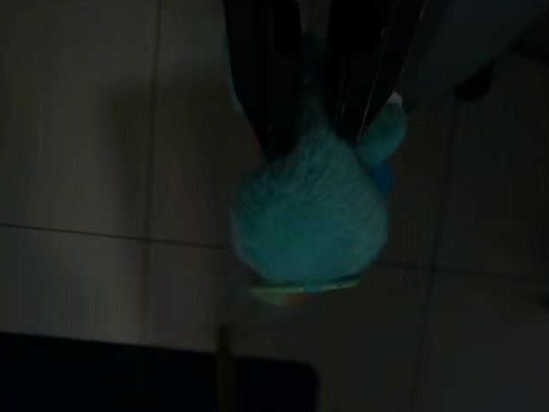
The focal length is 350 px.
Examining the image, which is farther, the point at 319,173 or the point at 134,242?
the point at 134,242

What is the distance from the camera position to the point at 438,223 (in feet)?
2.44

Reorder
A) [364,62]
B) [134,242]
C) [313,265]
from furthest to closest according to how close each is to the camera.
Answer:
1. [134,242]
2. [313,265]
3. [364,62]

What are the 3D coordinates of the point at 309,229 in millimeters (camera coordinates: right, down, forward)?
(10, 7, 99)

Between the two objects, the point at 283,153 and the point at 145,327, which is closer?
the point at 283,153

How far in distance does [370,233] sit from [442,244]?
0.73 meters

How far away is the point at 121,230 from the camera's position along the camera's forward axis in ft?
2.55

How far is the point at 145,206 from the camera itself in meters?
0.76

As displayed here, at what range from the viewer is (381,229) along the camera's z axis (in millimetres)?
132

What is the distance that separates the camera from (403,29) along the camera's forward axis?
7.2cm

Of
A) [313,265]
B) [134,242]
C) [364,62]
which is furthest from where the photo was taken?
[134,242]

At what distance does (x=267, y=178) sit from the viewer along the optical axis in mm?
98

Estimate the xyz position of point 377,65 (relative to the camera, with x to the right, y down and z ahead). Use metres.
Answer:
(0.022, -0.031, 0.076)

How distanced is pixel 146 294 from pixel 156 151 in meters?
0.33

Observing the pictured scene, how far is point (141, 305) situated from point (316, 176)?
2.679 ft

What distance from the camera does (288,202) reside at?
0.09 metres

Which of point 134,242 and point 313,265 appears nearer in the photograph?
point 313,265

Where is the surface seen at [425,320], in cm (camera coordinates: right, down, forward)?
(34.5, 26.2, 78.0)

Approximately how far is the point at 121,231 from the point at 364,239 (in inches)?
30.12

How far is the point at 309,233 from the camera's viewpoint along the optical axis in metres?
0.10

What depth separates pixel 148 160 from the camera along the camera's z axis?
75.8cm

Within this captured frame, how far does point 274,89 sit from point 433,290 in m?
0.81
